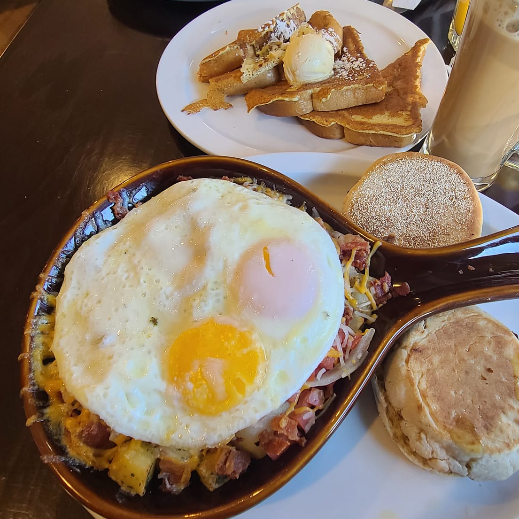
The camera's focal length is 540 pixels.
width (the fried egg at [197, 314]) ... 14.7 cm
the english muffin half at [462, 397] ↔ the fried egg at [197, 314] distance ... 13.0 cm
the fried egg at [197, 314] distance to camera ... 26.1 cm
